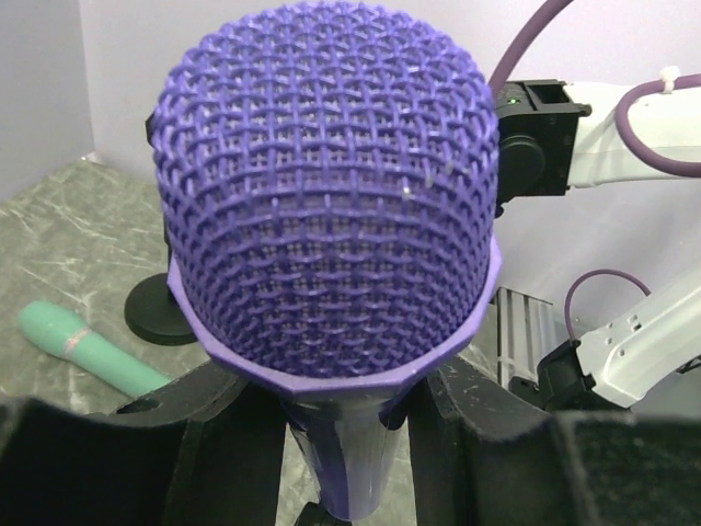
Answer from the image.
Camera-to-spot at (x=157, y=380) range?
A: 4 in
B: 9 in
C: 18 in
D: 2 in
-> C
camera to the spot at (x=567, y=181) longer than camera to the spot at (x=691, y=72)?
A: Yes
B: No
-> B
How far away does the spot at (x=3, y=387) sit from the point where this was shot?
A: 18 in
B: 28 in
-> A
